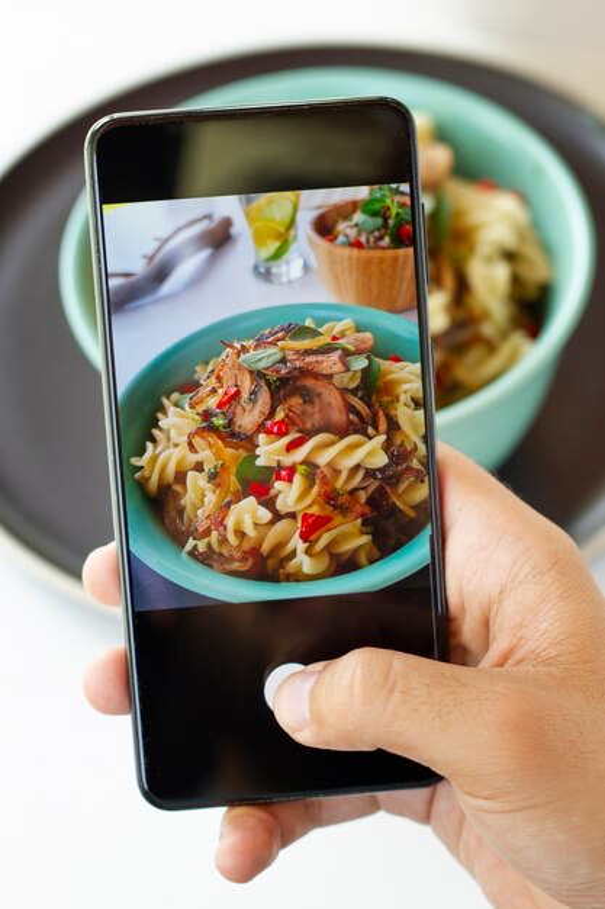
Prompt: Is the spot at (480, 356) more remote from the camera than the smartphone at (266, 429)? Yes or no?
Response: Yes

Prompt: Is the spot at (77, 641) more remote from the camera than the spot at (315, 768)? Yes or no?
Response: Yes

Prompt: What distance is the spot at (215, 581) from the camera at (mm)?
Response: Approx. 373 mm

Prompt: If you stretched a string from the smartphone at (266, 429) straight to the spot at (77, 641), how long would it be (mm)?
Response: Approx. 133 mm

Prompt: Compute the norm of the vector from the spot at (480, 356) to the spot at (315, 768). I need it in mm.
Response: Approx. 177 mm

